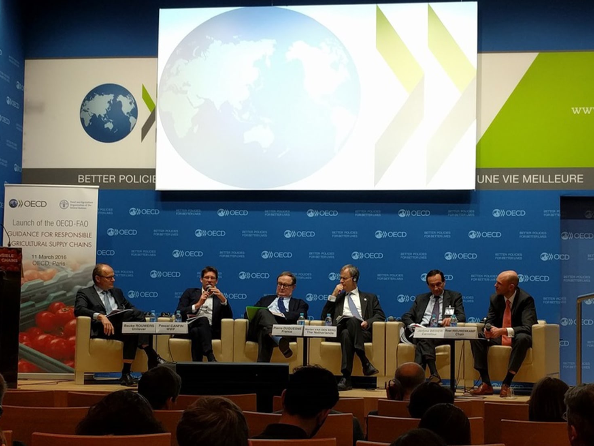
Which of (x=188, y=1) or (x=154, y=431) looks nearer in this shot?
(x=154, y=431)

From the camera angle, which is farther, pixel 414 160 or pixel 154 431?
pixel 414 160

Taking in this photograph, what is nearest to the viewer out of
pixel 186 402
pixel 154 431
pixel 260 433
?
pixel 154 431

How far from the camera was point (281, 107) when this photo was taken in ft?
29.4

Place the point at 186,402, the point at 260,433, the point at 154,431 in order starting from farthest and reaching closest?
the point at 186,402
the point at 260,433
the point at 154,431

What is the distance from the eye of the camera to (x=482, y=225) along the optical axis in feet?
28.8

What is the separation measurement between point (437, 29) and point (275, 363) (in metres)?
5.18

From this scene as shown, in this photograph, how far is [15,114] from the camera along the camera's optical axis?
30.5 feet

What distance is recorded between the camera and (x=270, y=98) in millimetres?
8968

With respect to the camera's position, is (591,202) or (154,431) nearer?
(154,431)

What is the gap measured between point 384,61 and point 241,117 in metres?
1.70

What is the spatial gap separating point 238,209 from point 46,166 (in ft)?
7.76

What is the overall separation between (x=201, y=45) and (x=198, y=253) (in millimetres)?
2360

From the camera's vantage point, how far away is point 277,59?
29.6ft

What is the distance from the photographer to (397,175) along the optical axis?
8.77 m

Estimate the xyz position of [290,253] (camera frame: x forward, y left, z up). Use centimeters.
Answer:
(899, 8, -34)

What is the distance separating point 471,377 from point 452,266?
150 centimetres

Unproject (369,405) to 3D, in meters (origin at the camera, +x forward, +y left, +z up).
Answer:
(5.93, -0.54, -1.35)

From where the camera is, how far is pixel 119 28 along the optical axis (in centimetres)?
948

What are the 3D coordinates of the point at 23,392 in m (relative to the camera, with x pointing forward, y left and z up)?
(4.22, 1.44, -0.89)

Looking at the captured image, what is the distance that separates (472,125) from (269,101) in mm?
2250

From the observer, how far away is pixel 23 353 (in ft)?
27.8

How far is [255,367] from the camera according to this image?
16.4ft
